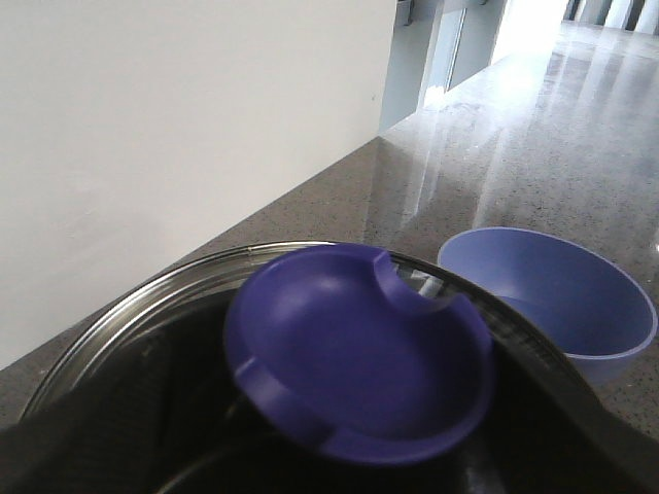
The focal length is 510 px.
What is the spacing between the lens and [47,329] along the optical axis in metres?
0.35

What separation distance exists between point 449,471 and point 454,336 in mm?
45

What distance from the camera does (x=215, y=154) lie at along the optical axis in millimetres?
445

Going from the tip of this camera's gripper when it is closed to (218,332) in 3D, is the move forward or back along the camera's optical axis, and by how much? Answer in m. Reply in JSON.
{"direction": "forward", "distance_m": 0.080}

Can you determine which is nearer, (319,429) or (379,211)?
(319,429)

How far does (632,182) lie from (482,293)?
0.63 m

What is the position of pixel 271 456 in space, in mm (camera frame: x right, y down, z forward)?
(-24, 94, 209)

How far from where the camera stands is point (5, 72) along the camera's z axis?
0.895 ft

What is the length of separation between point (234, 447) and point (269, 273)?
0.12m

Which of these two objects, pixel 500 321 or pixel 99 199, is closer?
pixel 500 321

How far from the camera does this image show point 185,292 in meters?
0.19

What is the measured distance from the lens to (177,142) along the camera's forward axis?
400mm

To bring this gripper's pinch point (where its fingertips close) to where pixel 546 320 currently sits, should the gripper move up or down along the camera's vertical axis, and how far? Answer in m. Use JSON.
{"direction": "down", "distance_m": 0.044}

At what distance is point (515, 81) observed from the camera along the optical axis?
1119mm

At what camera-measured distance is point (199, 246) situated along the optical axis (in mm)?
469

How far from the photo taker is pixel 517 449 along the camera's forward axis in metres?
0.10

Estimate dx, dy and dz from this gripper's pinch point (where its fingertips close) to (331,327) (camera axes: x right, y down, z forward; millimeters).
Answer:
(1, -9, 6)

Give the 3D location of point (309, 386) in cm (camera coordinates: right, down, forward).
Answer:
(-0.4, 3.5, 11.0)

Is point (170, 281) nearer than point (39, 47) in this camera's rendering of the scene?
Yes

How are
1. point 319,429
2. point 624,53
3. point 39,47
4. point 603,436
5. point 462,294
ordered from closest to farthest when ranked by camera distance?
point 603,436 → point 319,429 → point 462,294 → point 39,47 → point 624,53

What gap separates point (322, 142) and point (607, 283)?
0.35m

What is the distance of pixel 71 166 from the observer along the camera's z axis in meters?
0.33

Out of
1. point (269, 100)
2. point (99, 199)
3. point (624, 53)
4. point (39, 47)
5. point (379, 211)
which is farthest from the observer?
point (624, 53)

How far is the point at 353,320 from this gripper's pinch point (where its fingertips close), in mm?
14

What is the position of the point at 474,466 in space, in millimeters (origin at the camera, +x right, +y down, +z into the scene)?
(37, 62, 132)

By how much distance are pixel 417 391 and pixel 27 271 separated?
30.0 centimetres

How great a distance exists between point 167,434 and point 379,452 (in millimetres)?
108
